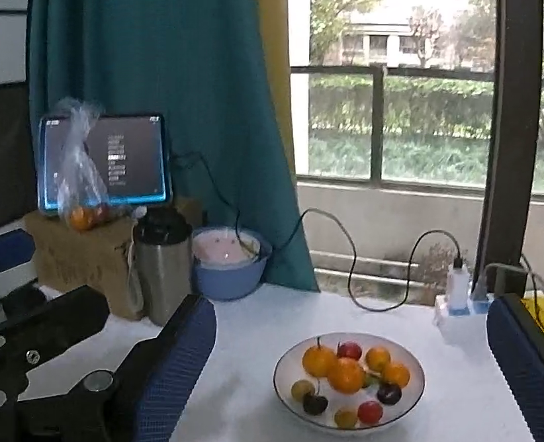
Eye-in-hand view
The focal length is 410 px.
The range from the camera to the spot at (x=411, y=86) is 189 cm.
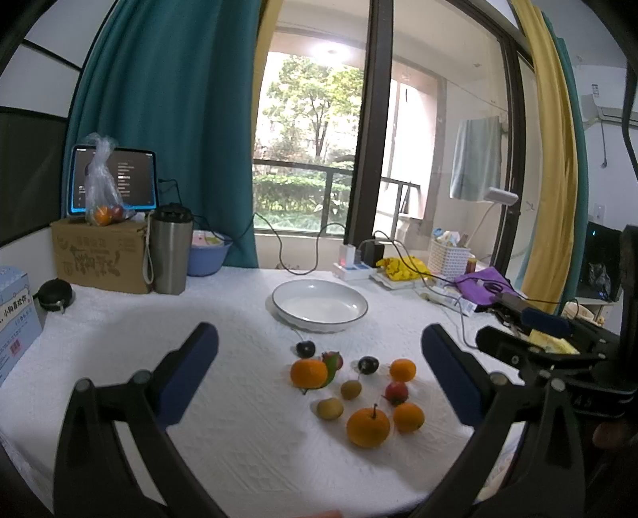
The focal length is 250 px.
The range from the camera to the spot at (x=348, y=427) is 19 cm.
